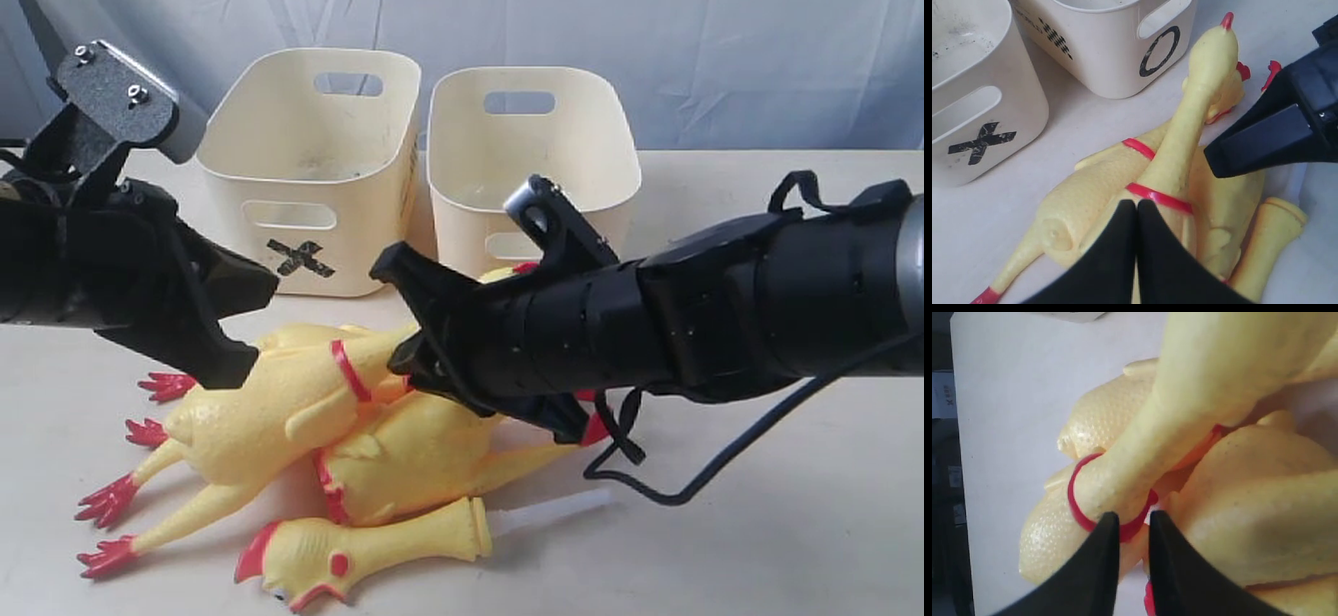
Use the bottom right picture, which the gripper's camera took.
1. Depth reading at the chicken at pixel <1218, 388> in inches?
about 3.2 inches
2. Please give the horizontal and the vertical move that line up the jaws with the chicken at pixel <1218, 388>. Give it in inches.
0.9 inches right / 2.3 inches up
